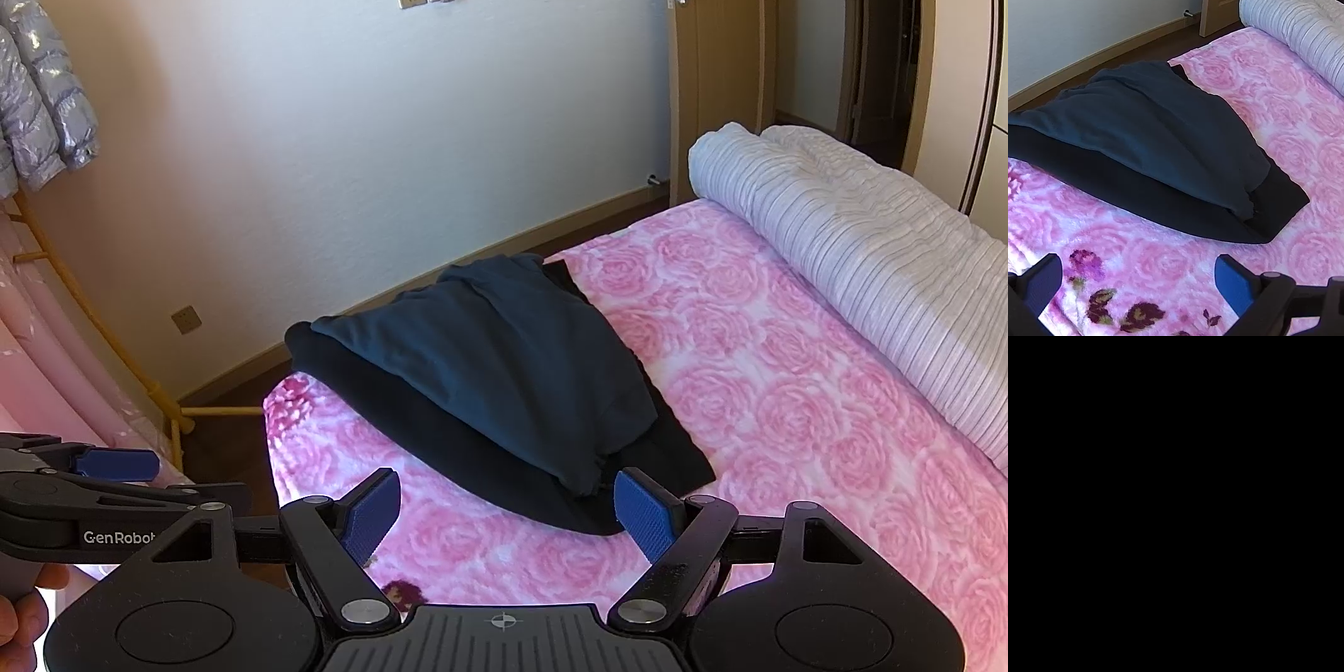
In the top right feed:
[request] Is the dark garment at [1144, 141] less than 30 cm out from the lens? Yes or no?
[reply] no
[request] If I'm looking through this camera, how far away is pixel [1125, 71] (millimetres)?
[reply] It's 571 mm away.
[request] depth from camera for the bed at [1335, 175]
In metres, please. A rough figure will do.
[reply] Its depth is about 0.61 m.
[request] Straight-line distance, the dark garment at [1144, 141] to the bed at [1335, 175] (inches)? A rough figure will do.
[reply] About 16 in apart.
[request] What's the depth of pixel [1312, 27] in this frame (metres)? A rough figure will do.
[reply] 0.72 m or so.
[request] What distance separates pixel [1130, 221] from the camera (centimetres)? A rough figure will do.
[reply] It's roughly 47 cm from the lens.
